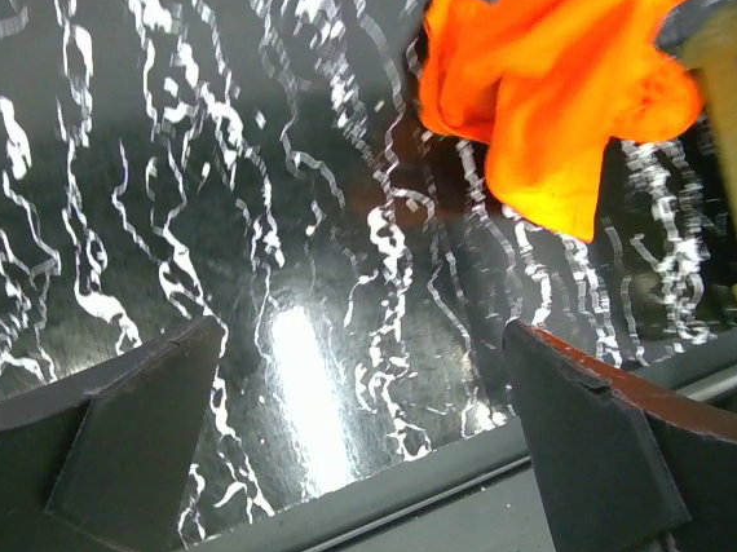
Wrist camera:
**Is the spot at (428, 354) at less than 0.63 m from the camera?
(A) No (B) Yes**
B

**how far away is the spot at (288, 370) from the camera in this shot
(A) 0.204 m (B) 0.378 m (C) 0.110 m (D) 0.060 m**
B

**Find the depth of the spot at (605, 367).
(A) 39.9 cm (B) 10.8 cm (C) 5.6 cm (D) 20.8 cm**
B

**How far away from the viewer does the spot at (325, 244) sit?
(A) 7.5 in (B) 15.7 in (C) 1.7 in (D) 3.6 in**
B

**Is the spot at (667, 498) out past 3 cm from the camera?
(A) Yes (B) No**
A

